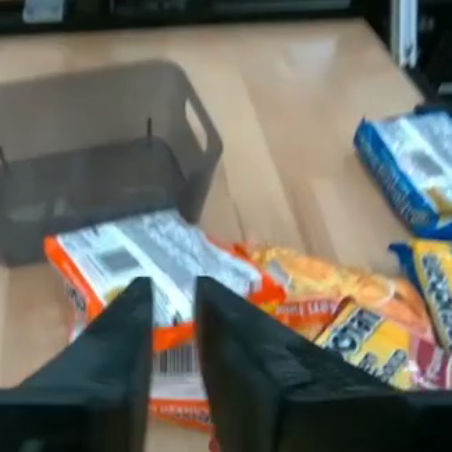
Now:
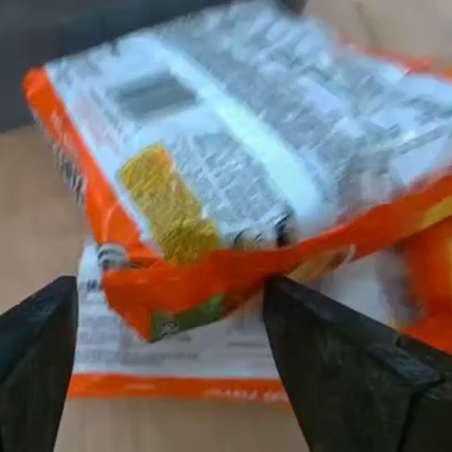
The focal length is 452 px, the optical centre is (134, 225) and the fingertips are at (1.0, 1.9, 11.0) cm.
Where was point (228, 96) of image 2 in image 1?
[153, 264]
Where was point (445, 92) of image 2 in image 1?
[243, 266]
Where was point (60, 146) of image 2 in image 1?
[69, 281]
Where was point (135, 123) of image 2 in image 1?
[111, 273]
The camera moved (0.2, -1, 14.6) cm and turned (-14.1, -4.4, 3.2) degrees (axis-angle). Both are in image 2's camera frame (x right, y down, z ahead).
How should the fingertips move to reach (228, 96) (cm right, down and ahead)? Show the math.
Match in image 1: (153, 264)
Lens distortion: small
Corrected for the turn = (153, 264) rotated by (14.1, 4.4, -3.2) degrees = (187, 150)
Parallax in y = 150 - 96 = 54 px
Pixels from centre = 150 - 225 = -75 px
Depth = (focal length × move down - pixels from centre × move ahead) / parallax = (452 × (-1) - (-75) × 14.6) / 54 = (-452 - (-1095)) / 54 = 643 / 54 = 11.9 cm
Right of the camera = (x - centre x) × depth / focal length = (228 - 134) × 11.9 / 452 = 2.5 cm
Down from the camera = (y - centre y) × depth / focal length = (96 - 225) × 11.9 / 452 = -3.4 cm
Offset = (right, down, depth) - fingertips = (2.5, -3.4, 11.9) - (1.0, 1.9, 11.0) = (1.5, -5.3, 0.9) cm
Between the fingers? no
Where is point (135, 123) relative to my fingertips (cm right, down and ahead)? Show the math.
Match in image 1: (111, 273)
Lens distortion: small
Corrected for the turn = (111, 273) rotated by (14.1, 4.4, -3.2) degrees = (145, 161)
Parallax in y = 161 - 123 = 38 px
Pixels from centre = 161 - 225 = -64 px
Depth = (focal length × move down - pixels from centre × move ahead) / parallax = (452 × (-1) - (-64) × 14.6) / 38 = (-452 - (-934.4)) / 38 = 482.4 / 38 = 12.7 cm
Right of the camera = (x - centre x) × depth / focal length = (135 - 134) × 12.7 / 452 = 0.0 cm
Down from the camera = (y - centre y) × depth / focal length = (123 - 225) × 12.7 / 452 = -2.9 cm
Offset = (right, down, depth) - fingertips = (0.0, -2.9, 12.7) - (1.0, 1.9, 11.0) = (-1.0, -4.8, 1.7) cm
Between the fingers? no
